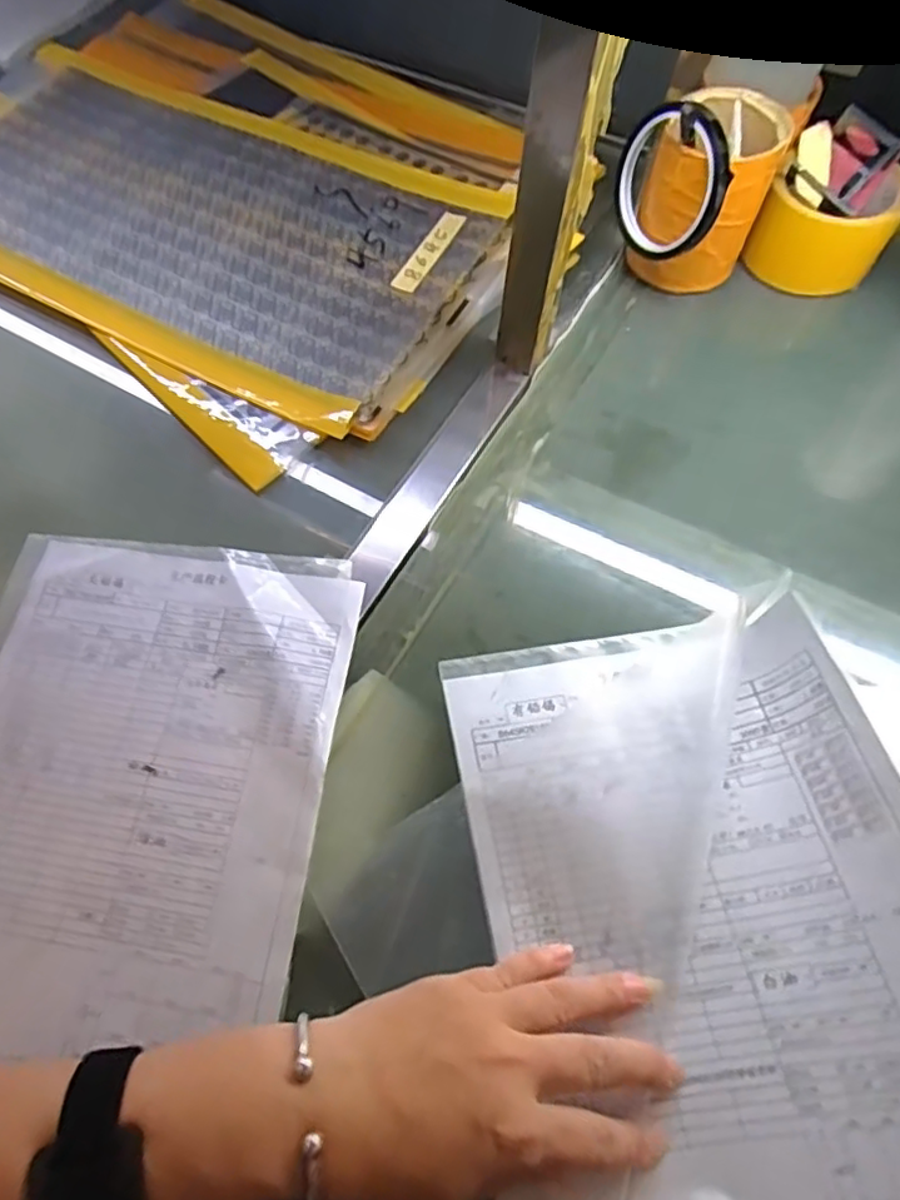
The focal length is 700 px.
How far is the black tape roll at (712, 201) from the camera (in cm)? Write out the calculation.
Opposite edges: (672, 100), (672, 259)
Physical size ≈ 10.8 cm
Size in pixels = 259 - 100 = 159 px
Distance = focal length * physical size / size in pixels = 700 * 10.8 / 159 = 47.5 cm
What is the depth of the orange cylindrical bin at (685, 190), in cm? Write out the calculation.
Opposite edges: (748, 89), (649, 287)
Physical size ≈ 16.0 cm
Size in pixels = sqrt((748 - 649)^2 + (287 - 89)^2) = 221 px
Distance = focal length * physical size / size in pixels = 700 * 16.0 / 221 = 50.7 cm
